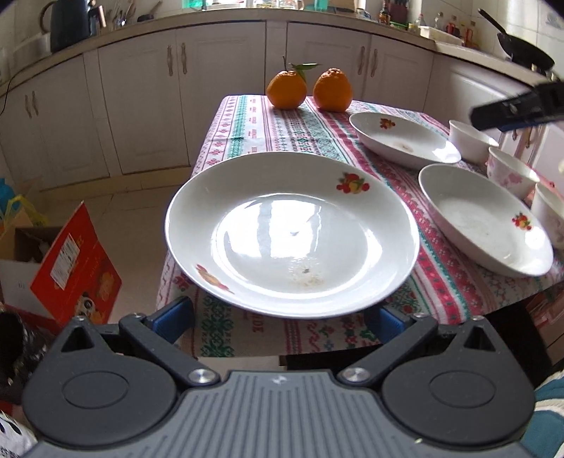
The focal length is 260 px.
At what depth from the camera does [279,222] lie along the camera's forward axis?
21.4 centimetres

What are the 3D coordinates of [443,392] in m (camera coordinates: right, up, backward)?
(0.038, -0.036, -0.043)

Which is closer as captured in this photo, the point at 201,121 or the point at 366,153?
the point at 366,153

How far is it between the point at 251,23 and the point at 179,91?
0.422 metres

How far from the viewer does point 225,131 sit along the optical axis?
0.374 meters

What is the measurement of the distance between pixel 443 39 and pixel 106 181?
1.908 metres

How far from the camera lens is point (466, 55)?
26.64 inches

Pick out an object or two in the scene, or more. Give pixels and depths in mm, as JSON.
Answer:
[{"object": "white fruit-printed ceramic plate", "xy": [293, 232], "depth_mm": 206}]

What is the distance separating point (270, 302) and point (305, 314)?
0.027 metres

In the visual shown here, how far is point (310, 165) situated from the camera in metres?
0.247

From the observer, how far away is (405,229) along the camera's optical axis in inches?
7.01

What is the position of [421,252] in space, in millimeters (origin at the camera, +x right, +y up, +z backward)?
(121, -14, -200)

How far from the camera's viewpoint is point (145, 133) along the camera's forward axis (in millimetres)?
1044

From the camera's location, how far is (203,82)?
94.6cm

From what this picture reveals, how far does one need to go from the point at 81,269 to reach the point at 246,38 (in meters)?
1.022

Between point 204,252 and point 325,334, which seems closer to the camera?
point 325,334

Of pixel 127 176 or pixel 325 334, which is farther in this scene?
pixel 127 176

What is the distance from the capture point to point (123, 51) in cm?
75.2
